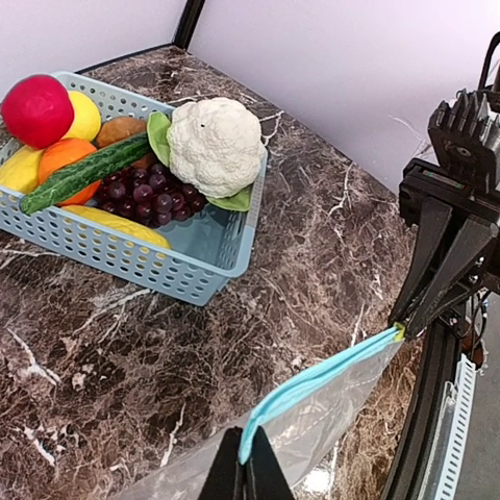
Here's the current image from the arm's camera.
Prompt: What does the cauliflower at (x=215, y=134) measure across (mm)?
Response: Close to 95mm.

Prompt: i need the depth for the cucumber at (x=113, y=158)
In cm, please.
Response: Looks like 32.8cm.

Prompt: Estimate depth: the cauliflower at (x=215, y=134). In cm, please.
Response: Its depth is about 33.8cm.

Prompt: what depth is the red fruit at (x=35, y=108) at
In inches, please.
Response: It's about 11.0in away.

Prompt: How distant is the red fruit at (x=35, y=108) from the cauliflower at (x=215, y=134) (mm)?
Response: They're about 178mm apart.

